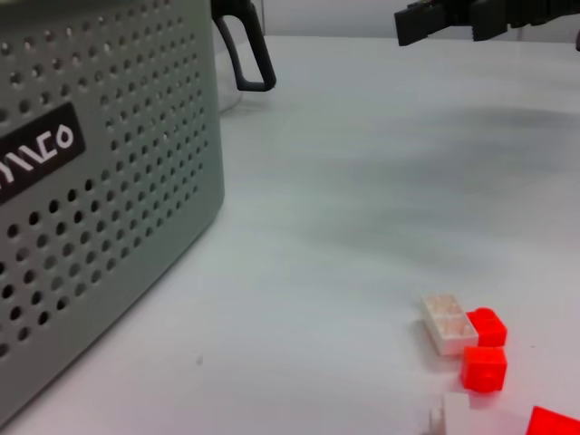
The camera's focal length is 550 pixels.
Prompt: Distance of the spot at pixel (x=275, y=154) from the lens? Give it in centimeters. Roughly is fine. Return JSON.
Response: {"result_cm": 46}

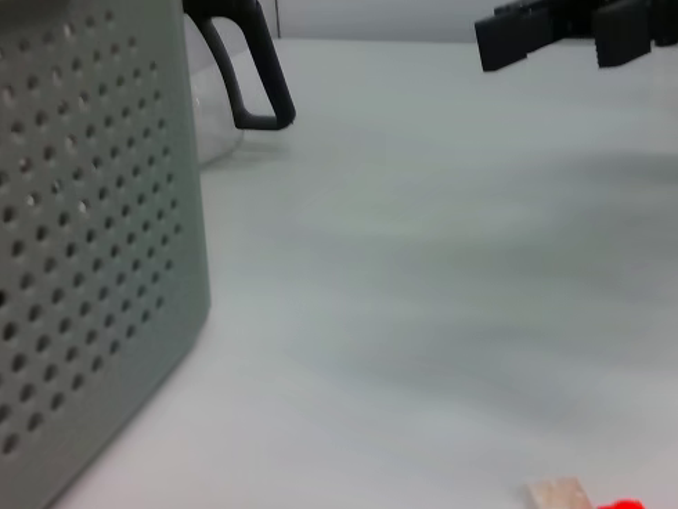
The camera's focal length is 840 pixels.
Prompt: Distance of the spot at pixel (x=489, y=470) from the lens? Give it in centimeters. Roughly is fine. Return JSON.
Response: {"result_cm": 27}

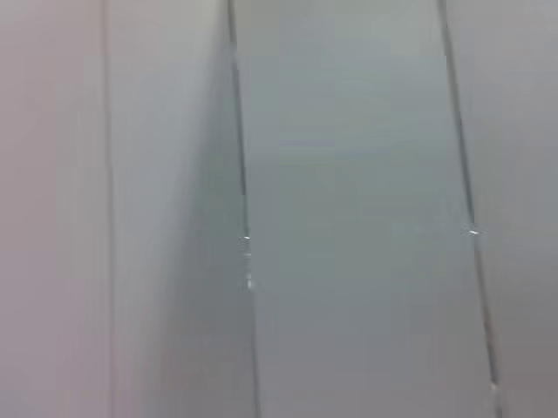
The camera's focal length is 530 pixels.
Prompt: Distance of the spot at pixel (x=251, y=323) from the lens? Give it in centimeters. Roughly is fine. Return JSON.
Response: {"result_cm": 93}

